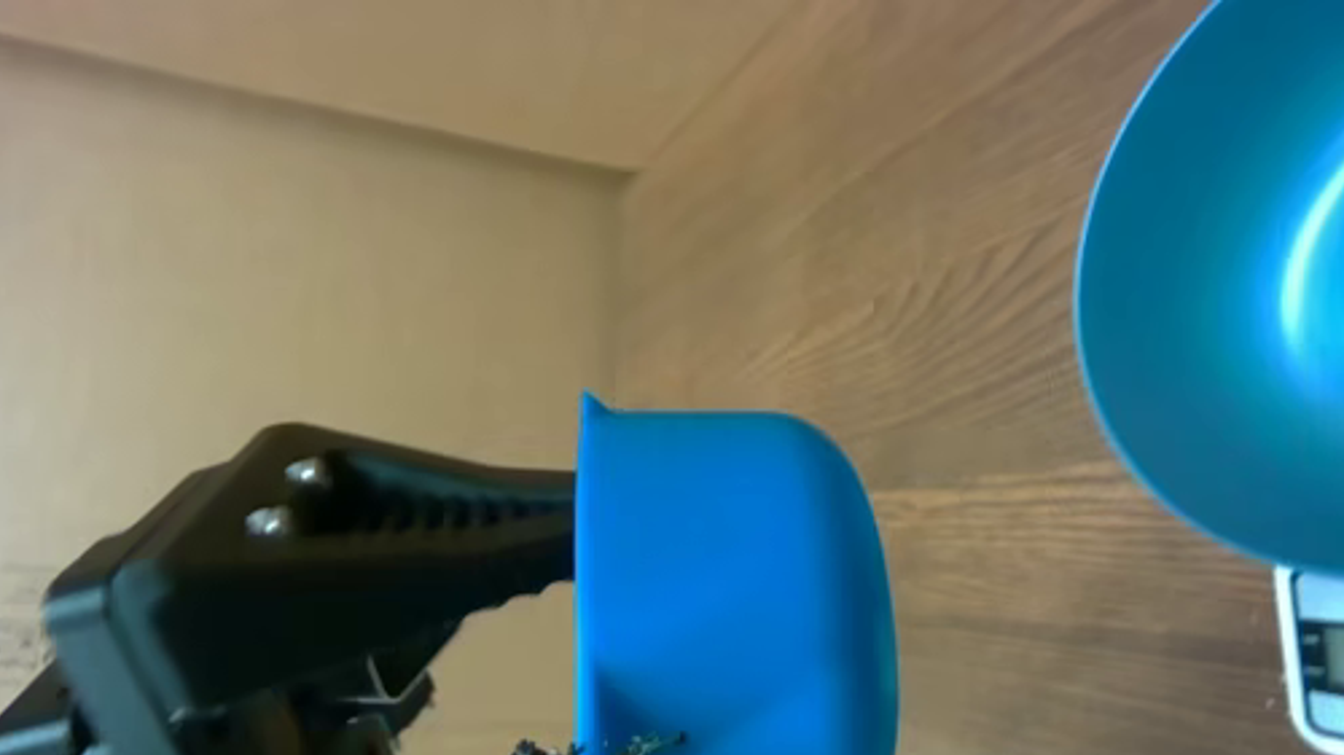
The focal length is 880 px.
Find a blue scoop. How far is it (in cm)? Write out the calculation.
Position in the image: (732, 589)
Edge pixels: (579, 638), (893, 638)
Apparent size = 893 − 579 = 314 px
Actual size ≈ 4.4 cm
Distance = focal length × actual size ÷ apparent size = 880 × 4.4 ÷ 314 = 12.3 cm
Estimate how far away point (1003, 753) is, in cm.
42.9
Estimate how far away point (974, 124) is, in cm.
46.9
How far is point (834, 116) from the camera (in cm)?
59.5
